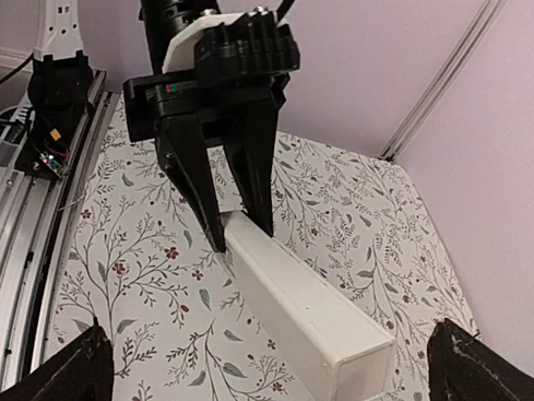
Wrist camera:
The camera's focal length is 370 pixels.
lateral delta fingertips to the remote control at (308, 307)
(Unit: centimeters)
1.4 centimeters to the right

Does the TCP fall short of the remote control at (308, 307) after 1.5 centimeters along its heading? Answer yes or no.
yes

